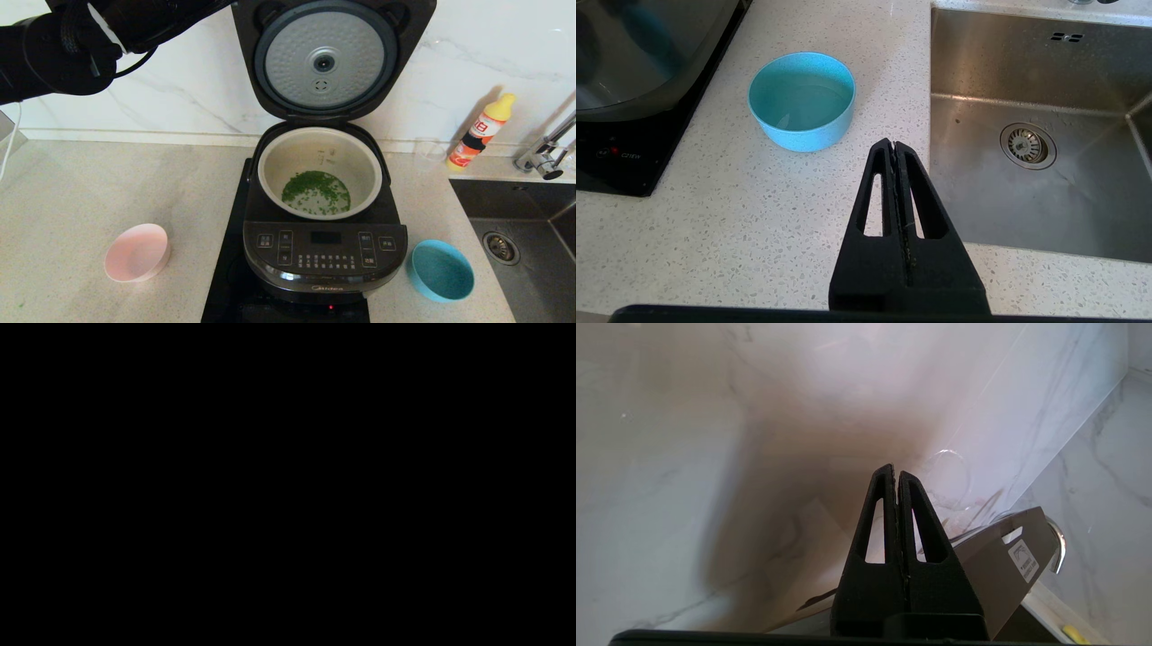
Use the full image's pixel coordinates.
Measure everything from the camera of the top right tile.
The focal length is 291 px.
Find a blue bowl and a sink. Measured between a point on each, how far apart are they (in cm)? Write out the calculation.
Blue bowl: at (801, 101), depth ~ 33.9 cm
Sink: at (1031, 134), depth ~ 49.7 cm
Offset across the image ~ 36.3 cm
Depth offset = 49.7 - 33.9 = 15.8 cm
Distance = sqrt(offset across the image**2 + depth offset**2) = sqrt(36.3**2 + 15.8**2) = 39.6 cm
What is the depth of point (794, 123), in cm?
32.9
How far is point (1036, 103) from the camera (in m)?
0.520
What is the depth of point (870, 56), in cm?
38.3
